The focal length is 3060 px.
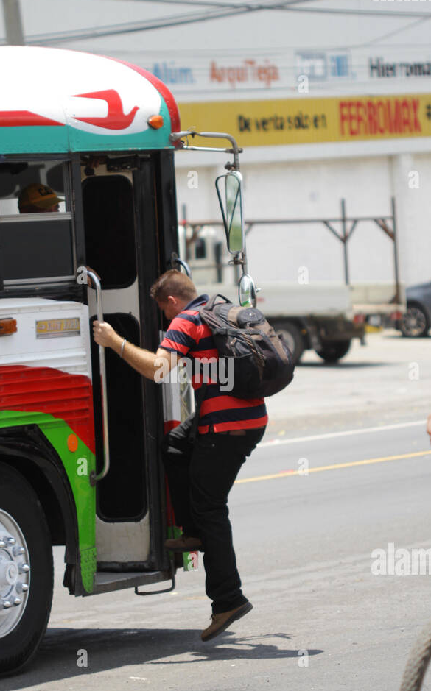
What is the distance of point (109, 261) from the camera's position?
55.3 ft

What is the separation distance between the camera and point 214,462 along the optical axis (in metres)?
15.8

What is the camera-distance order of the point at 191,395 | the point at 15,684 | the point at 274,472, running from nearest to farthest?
the point at 15,684 → the point at 191,395 → the point at 274,472

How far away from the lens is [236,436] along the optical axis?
621 inches

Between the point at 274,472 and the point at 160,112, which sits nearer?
the point at 160,112

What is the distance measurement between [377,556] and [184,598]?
228 cm

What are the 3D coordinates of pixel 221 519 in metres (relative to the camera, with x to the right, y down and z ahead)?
(0.03, 0.90, 15.91)

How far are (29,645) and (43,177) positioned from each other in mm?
2361

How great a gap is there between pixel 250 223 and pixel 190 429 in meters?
35.2

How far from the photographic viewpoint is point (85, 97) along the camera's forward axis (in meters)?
15.7

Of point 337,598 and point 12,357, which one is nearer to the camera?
point 12,357

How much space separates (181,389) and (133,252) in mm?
824

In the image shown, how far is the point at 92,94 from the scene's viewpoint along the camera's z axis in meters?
15.8

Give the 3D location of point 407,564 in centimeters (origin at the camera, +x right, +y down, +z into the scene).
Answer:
(126, 144, 2008)

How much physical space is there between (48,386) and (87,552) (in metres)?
1.02

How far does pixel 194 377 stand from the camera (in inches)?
619

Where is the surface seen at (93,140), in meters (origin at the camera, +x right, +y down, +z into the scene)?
(-0.63, -1.06, 15.73)

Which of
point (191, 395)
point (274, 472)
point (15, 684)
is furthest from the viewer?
point (274, 472)

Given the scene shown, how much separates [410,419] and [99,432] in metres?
24.2

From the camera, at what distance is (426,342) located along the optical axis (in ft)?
221

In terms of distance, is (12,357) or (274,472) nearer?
(12,357)

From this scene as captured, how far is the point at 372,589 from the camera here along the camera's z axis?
18.7 m

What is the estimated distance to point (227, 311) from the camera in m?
15.7
